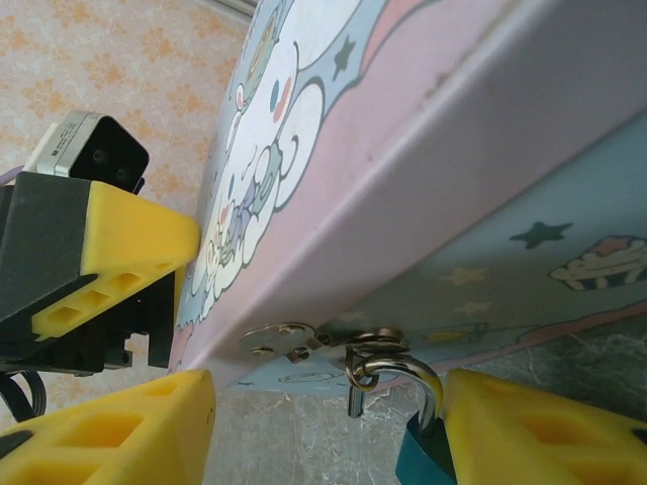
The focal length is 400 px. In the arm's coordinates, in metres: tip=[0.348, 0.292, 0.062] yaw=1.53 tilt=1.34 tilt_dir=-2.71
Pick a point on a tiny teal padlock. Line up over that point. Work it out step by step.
Tiny teal padlock: pixel (417, 463)
Where the gripper would land: (355, 391)
Gap right in the image ≈ -0.003 m
Gap up in the image ≈ -0.015 m
Image right, in the arm's axes = (cos(yaw), sin(yaw)) = (cos(1.53), sin(1.53)) = (0.041, 0.999)
Image up, in the arm's axes = (-sin(yaw), cos(yaw)) = (-0.999, 0.041)
Move = gap right × image right + gap up × image up = -0.003 × (0.041, 0.999) + (-0.015) × (-0.999, 0.041) = (0.015, -0.004) m
Goal = tip + move = (0.348, 0.292) + (0.015, -0.004) = (0.363, 0.288) m
Distance to move = √(0.015² + (-0.004)²) = 0.016 m
Lined up before the move (within 0.02 m)? 0.016 < 0.02, so yes
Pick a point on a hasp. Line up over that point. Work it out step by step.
Hasp: pixel (303, 338)
Where the gripper would land: (355, 391)
Gap right in the image ≈ 0.012 m (measured in the arm's xy plane; from this camera angle, the point appears left of the landing spot)
Gap up in the image ≈ 0.005 m
Image right, in the arm's axes = (cos(yaw), sin(yaw)) = (cos(1.53), sin(1.53)) = (0.041, 0.999)
Image up, in the arm's axes = (-sin(yaw), cos(yaw)) = (-0.999, 0.041)
Move = gap right × image right + gap up × image up = 0.012 × (0.041, 0.999) + 0.005 × (-0.999, 0.041) = (-0.005, 0.012) m
Goal = tip + move = (0.348, 0.292) + (-0.005, 0.012) = (0.343, 0.304) m
Distance to move = √((-0.005)² + 0.012²) = 0.013 m
Lined up before the move (within 0.02 m)? 0.013 < 0.02, so yes
